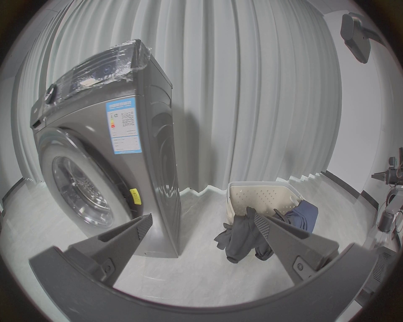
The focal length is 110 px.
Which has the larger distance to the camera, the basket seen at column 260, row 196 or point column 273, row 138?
point column 273, row 138
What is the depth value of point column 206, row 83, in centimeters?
approximately 62.6cm
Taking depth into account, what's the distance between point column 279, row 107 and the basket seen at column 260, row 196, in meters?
approximately 0.797m
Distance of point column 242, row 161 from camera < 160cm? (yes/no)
yes
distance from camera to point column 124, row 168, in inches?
approximately 8.6in
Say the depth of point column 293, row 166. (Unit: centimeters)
approximately 98.1cm
